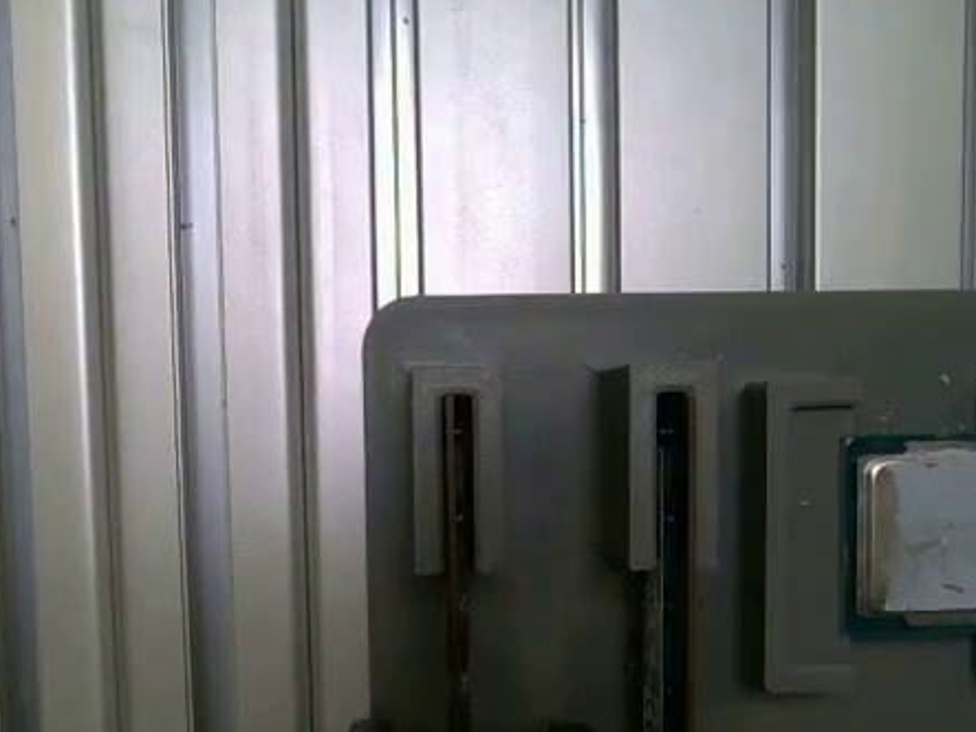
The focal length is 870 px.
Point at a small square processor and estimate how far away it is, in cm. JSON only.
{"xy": [941, 556], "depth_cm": 15.7}
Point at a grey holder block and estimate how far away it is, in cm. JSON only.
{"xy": [432, 382], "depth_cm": 14.7}
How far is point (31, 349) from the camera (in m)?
0.172
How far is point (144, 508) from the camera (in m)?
0.174
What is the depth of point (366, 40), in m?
0.169
